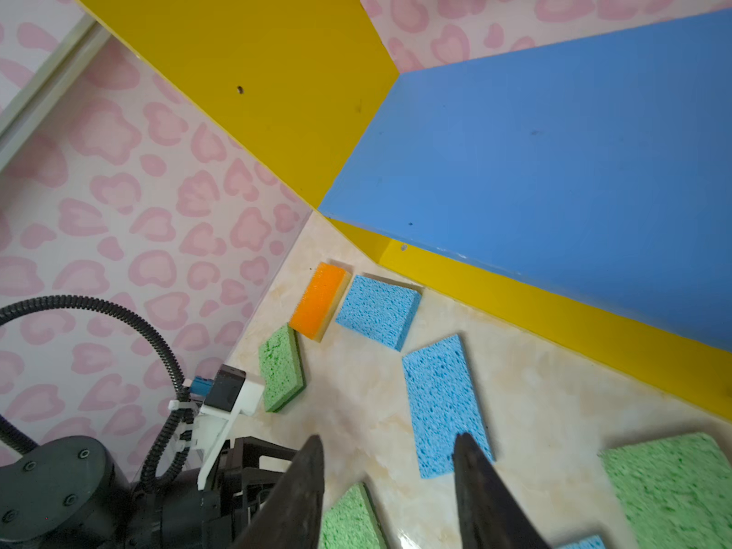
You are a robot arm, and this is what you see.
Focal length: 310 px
**Imagine someone sliding the blue sponge at pixel (442, 401) over to the orange sponge at pixel (323, 292). Right or left, in the image?**
left

**In the photo, is the green sponge at pixel (277, 351) right or left of the blue board at pixel (613, 166)?**
left

**To get to the blue board at pixel (613, 166), what vertical direction in the photo does the green sponge at pixel (277, 351) need to move in?**
up

**With a forward move of 5.2 in, do the fingertips end up beyond where they'd be level with the blue sponge at pixel (442, 401)? (Y/N)**
N

**Is advancing the gripper 6 in enough to take its fingertips past the orange sponge at pixel (323, 292)? (Y/N)**
N

**Relative to the blue board at pixel (613, 166), is the blue sponge at pixel (442, 401) up or down in the image?**
down

